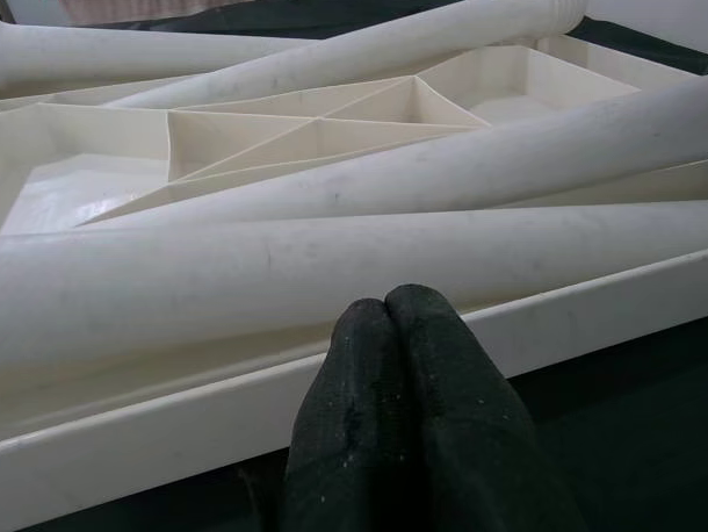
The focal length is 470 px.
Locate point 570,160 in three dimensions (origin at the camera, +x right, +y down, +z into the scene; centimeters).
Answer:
(8.8, -4.3, 19.0)

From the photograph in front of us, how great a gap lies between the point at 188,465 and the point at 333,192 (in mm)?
103

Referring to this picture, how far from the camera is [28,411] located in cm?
15.7

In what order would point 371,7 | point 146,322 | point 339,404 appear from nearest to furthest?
point 339,404, point 146,322, point 371,7

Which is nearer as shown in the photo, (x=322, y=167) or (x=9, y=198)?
(x=322, y=167)

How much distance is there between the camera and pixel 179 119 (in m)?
0.300

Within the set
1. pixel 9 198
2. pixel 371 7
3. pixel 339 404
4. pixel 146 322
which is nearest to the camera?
pixel 339 404

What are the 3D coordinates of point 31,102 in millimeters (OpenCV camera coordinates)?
(-225, -114, 327)

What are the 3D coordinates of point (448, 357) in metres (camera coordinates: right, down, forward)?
(0.014, 0.013, 0.070)

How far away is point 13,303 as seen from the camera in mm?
132

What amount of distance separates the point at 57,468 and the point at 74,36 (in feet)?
1.105

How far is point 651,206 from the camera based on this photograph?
188mm

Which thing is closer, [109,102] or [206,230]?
[206,230]

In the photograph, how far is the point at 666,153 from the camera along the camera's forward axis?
0.652 feet

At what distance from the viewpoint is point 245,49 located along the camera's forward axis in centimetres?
37.4

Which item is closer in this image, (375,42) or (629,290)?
(629,290)

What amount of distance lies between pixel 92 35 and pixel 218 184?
23.1 centimetres

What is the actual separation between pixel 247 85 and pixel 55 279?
246 millimetres

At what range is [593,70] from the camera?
388 millimetres

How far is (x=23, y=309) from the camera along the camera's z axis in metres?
0.132

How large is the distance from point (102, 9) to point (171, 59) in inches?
39.55

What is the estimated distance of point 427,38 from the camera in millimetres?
368

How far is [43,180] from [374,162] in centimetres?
23.8
